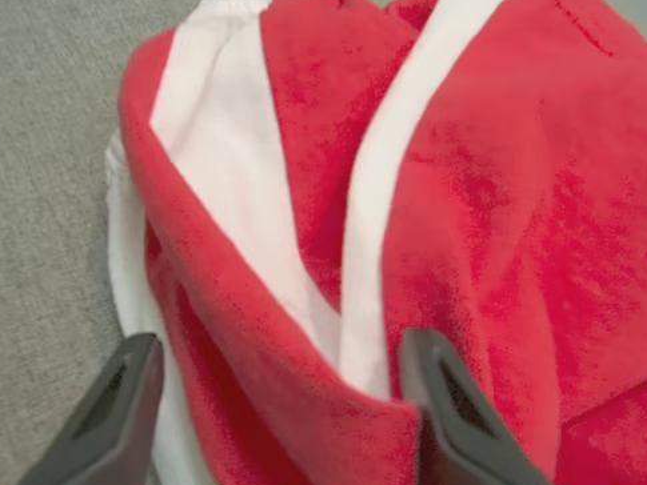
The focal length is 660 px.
> What's the depth to point (256, 471)? Measure in meters.
0.115
> Straight-line distance, point (102, 460) to point (211, 113)? Measure in meters.
0.088
> Give me the range from the camera to point (103, 353). Measure in meters.
0.142
> Estimate how far from the lens point (211, 113) is. Measure in meters.
0.146
> How much distance separates the camera from point (20, 449)? Measure in meters.
0.125
> What's the camera's distance to point (643, 295)? Measure in meters.
0.127
